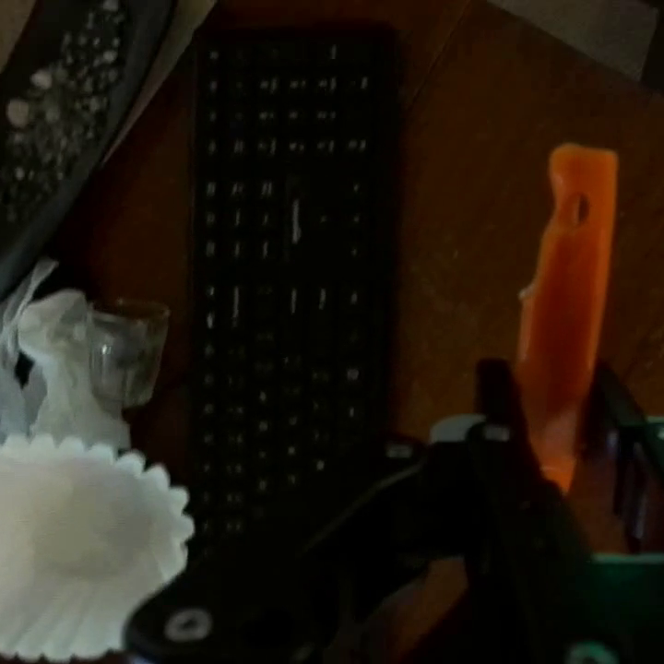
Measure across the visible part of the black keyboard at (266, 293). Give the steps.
Physical size ≈ 13.0 cm
Edge pixels: (194, 292), (391, 295)
Apparent size = √((391 − 194)² + (295 − 292)²) = 197 px
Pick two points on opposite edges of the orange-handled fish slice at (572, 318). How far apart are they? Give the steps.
Physical size ≈ 1.8 cm
Edge pixels: (522, 310), (602, 323)
Apparent size = √((602 − 522)² + (323 − 310)²) = 81 px
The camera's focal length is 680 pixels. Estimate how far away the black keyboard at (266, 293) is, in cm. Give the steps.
Distance from the camera = focal length × physical size / apparent size = 680 × 13.0 / 197 = 44.9 cm
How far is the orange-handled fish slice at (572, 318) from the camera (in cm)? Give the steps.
Distance from the camera = focal length × physical size / apparent size = 680 × 1.8 / 81 = 15.1 cm
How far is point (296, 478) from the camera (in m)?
0.436
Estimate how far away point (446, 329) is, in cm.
43.1
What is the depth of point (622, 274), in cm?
40.6
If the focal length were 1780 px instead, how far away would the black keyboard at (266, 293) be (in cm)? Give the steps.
Distance from the camera = focal length × physical size / apparent size = 1780 × 13.0 / 197 = 117.5 cm
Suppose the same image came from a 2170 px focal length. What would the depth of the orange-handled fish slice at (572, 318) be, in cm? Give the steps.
Distance from the camera = focal length × physical size / apparent size = 2170 × 1.8 / 81 = 48.2 cm
